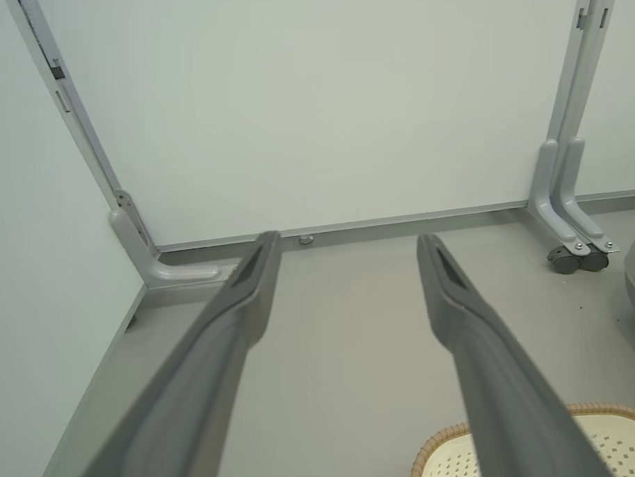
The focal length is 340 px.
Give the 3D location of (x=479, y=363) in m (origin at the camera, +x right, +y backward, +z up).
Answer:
(0.033, -0.067, -0.025)

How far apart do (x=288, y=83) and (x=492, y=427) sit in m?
0.671

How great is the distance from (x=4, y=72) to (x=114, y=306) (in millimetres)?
388

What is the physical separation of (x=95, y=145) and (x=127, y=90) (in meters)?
0.130

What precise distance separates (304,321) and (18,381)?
1.444 ft

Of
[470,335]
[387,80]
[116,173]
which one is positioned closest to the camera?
[470,335]

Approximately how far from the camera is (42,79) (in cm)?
50.5

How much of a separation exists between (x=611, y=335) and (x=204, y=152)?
2.809 feet

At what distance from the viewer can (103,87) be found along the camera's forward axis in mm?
626

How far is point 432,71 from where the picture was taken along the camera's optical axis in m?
0.636

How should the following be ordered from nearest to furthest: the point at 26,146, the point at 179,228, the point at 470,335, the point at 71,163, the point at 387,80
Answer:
the point at 470,335
the point at 26,146
the point at 71,163
the point at 387,80
the point at 179,228

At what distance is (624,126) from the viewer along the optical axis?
0.706 meters

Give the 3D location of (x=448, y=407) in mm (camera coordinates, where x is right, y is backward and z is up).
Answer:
(209, -531, -266)

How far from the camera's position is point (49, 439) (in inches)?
18.29

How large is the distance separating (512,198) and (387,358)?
1.712ft

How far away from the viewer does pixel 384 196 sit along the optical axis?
0.792m

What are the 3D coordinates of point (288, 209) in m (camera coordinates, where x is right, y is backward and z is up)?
(-0.064, -0.800, 0.069)

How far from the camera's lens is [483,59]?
0.625 m

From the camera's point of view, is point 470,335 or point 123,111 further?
point 123,111

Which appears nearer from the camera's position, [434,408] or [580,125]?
[434,408]

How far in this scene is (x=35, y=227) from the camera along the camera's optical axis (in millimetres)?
478

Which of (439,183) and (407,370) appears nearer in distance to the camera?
(407,370)

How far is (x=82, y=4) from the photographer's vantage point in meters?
0.547
